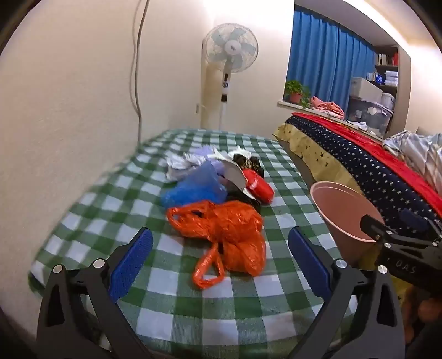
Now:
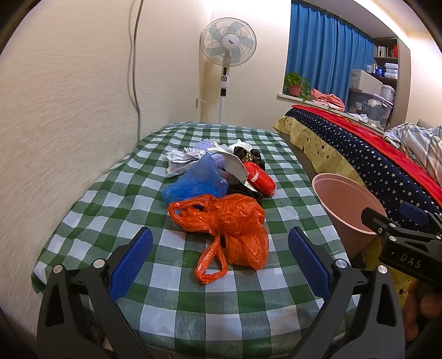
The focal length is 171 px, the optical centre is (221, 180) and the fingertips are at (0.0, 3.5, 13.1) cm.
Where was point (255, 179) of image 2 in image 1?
[254, 187]
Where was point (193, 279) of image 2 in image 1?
[191, 285]
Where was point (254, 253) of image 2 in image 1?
[251, 260]
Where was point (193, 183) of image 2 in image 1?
[193, 189]
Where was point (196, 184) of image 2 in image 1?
[196, 190]
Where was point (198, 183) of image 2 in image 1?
[197, 189]
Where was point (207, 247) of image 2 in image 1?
[205, 253]
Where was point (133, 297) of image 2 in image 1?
[131, 300]
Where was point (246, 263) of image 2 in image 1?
[244, 269]
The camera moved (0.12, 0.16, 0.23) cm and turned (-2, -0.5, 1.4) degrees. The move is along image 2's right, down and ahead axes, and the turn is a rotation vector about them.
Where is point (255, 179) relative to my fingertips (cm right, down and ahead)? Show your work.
Match in image 1: (254, 187)
Lens distortion: small
Without the rotation = (254, 187) rotated by (2, 0.5, -1.4) degrees = (256, 180)
Disparity in x = 256 - 255 = 1 px, too small to triangulate
Depth by eye ≈ 28.8 cm
Right of the camera ≈ 5.9 cm
Down from the camera ≈ -0.1 cm
From the fingertips = (right, down, depth) - fingertips = (5.9, -0.1, 28.8) - (0.0, 3.5, 13.1) = (5.9, -3.6, 15.7) cm
Between the fingers? no
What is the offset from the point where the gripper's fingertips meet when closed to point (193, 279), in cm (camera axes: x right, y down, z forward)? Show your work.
Match in image 1: (191, 285)
Lens distortion: too large to triangulate
Depth by eye ≈ 16.0 cm
Right of the camera ≈ -3.0 cm
Down from the camera ≈ 10.8 cm
From the fingertips = (right, down, depth) - fingertips = (-3.0, 10.8, 16.0) - (0.0, 3.5, 13.1) = (-3.0, 7.3, 2.9) cm
Between the fingers? no
